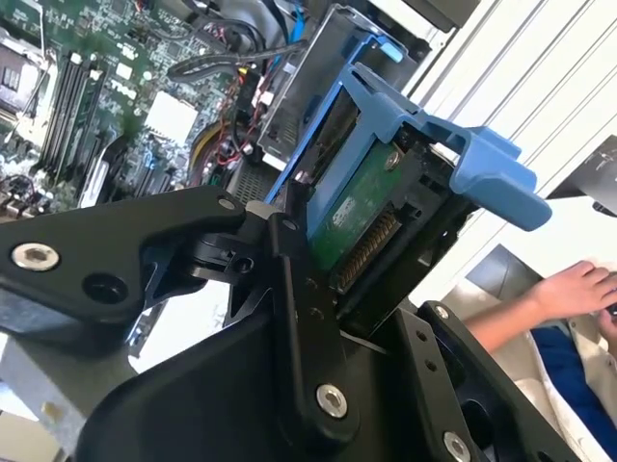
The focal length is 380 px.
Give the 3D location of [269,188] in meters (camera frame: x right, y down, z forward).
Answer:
(-0.038, -0.041, 0.384)

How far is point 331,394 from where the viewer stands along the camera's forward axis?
2.63 inches

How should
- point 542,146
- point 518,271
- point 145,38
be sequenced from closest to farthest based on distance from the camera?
point 145,38
point 542,146
point 518,271

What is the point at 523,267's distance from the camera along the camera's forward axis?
729mm

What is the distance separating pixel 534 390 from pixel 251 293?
29.17 inches

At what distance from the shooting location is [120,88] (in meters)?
0.40

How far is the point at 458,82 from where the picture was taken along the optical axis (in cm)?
41.6

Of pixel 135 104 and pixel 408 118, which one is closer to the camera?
pixel 408 118

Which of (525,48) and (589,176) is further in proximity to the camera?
(589,176)

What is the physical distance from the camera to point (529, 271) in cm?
73.1

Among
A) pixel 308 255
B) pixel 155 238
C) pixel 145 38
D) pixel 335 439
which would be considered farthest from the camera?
pixel 145 38

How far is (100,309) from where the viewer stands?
0.204 feet

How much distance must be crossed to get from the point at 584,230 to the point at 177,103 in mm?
661

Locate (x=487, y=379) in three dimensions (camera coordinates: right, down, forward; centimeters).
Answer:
(4.6, 3.8, 9.6)

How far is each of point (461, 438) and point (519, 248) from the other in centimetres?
67.4

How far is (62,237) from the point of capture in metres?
0.07

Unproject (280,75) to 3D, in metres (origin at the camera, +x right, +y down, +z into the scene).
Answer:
(-0.024, -0.134, 0.332)

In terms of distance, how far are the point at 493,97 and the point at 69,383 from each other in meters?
0.47

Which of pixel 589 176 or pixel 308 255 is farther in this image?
pixel 589 176

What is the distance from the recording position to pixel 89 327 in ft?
0.20

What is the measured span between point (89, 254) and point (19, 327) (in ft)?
0.05

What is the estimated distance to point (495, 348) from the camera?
697 millimetres

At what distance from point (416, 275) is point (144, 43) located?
15.42 inches
